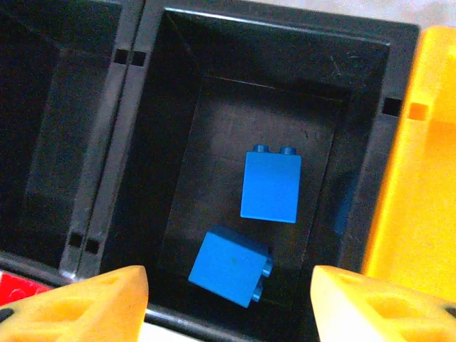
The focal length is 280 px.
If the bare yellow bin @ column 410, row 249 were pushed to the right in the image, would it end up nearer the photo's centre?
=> no
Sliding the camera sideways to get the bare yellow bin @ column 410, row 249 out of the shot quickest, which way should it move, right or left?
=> left
